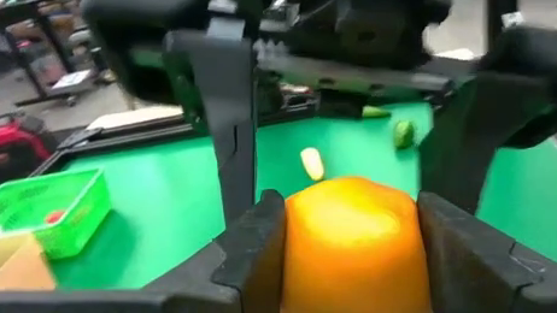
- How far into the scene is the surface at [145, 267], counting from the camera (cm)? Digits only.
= 41.9
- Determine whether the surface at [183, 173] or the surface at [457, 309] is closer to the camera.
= surface at [457, 309]
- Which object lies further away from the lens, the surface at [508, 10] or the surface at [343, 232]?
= surface at [508, 10]
